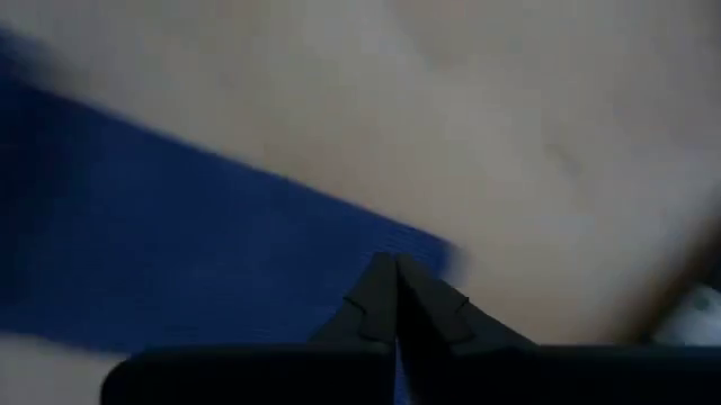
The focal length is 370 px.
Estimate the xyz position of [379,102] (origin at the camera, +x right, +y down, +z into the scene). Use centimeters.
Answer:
(0.7, -5.0, 17.9)

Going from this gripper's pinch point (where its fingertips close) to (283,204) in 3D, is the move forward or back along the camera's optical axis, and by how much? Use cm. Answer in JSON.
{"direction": "forward", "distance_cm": 6.3}

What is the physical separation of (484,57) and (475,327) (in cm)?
16.8

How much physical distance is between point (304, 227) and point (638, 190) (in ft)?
0.659

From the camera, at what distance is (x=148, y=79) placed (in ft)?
0.509

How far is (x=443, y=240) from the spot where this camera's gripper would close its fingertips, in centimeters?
8.9

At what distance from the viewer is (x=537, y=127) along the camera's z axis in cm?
20.1

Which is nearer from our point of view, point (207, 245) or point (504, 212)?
point (207, 245)

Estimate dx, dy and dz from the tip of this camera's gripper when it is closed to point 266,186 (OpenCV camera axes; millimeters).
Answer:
(-56, -27, 60)

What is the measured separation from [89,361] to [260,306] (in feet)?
0.246

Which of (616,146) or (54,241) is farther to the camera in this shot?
(616,146)

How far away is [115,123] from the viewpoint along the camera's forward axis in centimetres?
15.3

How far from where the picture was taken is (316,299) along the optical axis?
179mm

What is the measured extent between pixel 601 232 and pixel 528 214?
5.2 centimetres

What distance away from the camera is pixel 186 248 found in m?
0.163

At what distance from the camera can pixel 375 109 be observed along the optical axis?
0.587 ft

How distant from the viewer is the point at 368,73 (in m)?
0.177

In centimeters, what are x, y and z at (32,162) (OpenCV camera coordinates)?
(-13.5, -1.7, 14.7)

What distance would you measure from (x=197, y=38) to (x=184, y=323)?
127 mm

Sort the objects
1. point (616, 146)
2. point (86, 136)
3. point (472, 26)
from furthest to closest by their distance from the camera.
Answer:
point (616, 146) > point (472, 26) > point (86, 136)

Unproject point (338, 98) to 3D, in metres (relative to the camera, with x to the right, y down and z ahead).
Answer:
(-0.012, -0.051, 0.175)

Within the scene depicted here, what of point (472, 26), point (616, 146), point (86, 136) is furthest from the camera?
point (616, 146)

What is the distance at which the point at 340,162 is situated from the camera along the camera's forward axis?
17.7 cm

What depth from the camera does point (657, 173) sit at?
0.730 feet

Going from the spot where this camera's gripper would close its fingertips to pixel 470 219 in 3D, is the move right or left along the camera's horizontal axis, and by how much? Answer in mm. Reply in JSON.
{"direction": "right", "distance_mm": 46}

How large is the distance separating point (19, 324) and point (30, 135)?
78 millimetres
